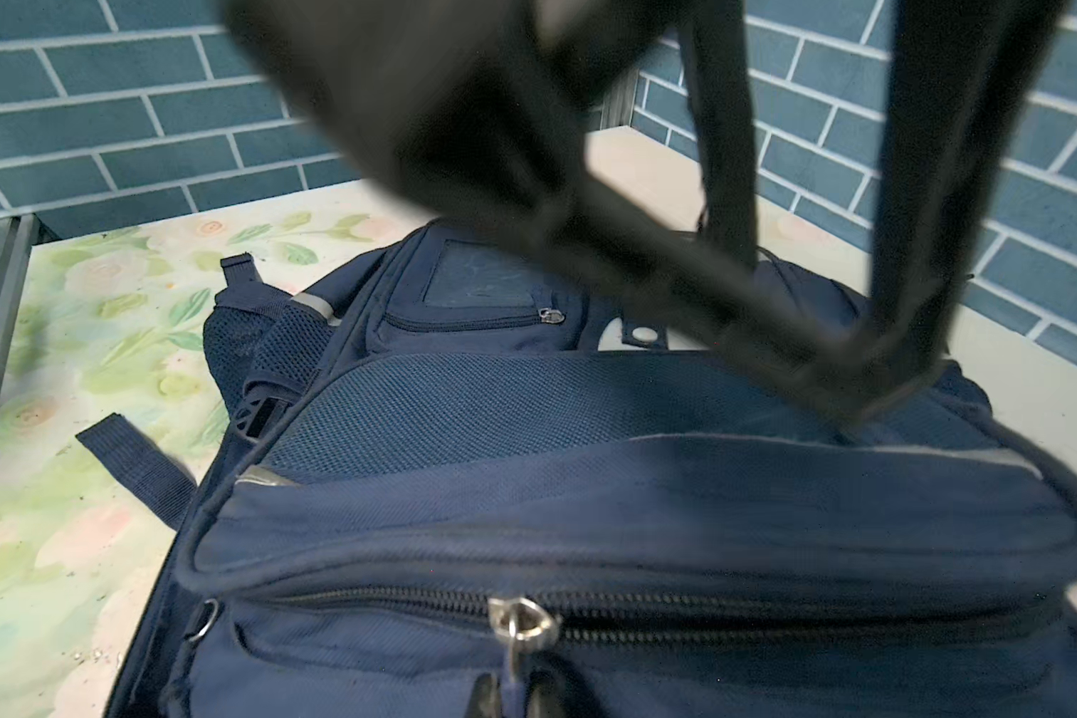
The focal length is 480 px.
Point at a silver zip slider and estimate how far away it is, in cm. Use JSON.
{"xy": [523, 625], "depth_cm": 9.8}
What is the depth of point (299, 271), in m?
0.434
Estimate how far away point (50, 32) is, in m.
0.421
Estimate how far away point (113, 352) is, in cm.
36.0
